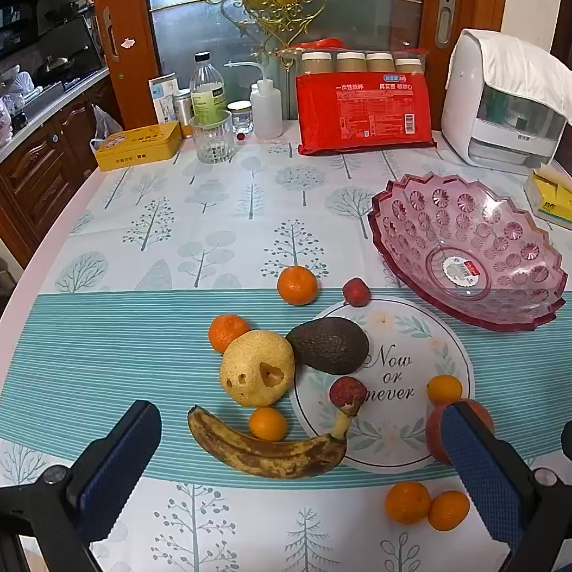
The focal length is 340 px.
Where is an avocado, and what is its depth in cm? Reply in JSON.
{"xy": [327, 344], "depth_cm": 30.8}
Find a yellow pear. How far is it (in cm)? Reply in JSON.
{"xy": [256, 368], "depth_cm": 28.2}
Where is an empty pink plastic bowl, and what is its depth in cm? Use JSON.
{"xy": [467, 250], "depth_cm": 43.8}
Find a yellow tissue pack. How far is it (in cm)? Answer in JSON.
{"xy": [559, 202], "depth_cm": 45.5}
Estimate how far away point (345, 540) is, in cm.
24.2
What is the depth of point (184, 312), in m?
0.385
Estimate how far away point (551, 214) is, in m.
0.478
